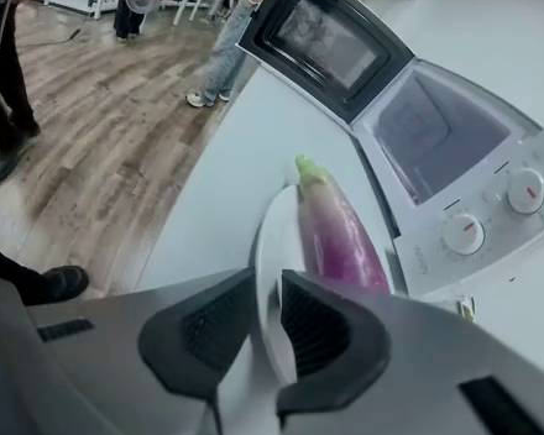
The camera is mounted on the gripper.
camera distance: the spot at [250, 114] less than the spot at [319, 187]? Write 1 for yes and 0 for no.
0
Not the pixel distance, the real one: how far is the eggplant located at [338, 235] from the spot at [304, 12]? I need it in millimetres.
462mm.
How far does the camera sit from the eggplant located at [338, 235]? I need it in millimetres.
127mm.
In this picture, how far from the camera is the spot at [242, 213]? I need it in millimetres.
144mm.
